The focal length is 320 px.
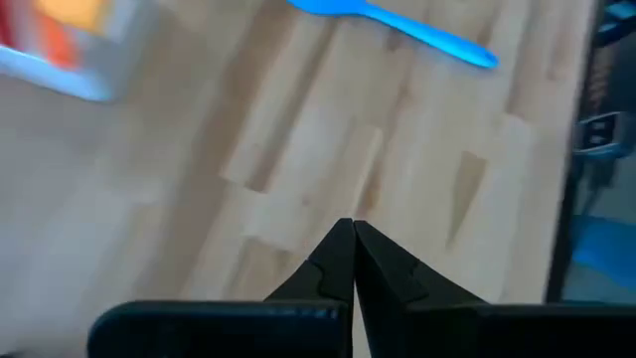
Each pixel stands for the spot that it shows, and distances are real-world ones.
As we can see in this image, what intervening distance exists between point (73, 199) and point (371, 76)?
1.007 ft

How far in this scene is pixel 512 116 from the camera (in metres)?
0.382

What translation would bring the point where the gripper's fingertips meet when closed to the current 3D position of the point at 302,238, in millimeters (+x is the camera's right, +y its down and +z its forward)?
(-27, 33, 194)

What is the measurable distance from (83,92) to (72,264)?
0.471 feet

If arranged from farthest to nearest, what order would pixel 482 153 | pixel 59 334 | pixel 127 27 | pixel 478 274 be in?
1. pixel 482 153
2. pixel 478 274
3. pixel 127 27
4. pixel 59 334

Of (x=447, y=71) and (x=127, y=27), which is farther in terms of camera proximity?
(x=447, y=71)

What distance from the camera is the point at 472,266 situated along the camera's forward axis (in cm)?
33.4

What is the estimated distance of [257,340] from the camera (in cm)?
3.6

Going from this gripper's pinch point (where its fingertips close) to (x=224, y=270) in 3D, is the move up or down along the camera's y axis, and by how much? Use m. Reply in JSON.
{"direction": "down", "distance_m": 0.059}

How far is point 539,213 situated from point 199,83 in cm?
39.3

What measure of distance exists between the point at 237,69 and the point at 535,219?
0.364m

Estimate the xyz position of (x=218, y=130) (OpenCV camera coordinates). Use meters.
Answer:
(-0.097, -0.049, 0.306)

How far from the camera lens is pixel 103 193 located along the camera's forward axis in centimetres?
27.6

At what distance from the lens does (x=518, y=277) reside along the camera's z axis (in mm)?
343

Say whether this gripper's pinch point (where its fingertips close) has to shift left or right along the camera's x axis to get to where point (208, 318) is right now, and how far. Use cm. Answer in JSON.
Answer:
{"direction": "left", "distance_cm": 2.2}

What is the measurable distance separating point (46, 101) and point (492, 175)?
0.446 meters

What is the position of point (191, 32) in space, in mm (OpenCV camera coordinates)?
(-129, -150, 319)

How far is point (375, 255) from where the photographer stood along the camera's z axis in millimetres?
78

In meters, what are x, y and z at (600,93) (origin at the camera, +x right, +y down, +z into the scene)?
(0.354, -0.111, 0.402)

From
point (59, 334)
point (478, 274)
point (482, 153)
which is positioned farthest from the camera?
point (482, 153)

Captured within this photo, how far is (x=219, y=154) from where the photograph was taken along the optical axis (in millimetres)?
302

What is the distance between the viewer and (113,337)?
0.036 metres

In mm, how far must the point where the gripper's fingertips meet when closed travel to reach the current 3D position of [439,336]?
66

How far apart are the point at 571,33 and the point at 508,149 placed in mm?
212

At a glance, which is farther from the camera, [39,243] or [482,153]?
[482,153]

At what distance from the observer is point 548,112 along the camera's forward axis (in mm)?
395

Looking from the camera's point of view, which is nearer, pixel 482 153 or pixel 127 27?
pixel 127 27
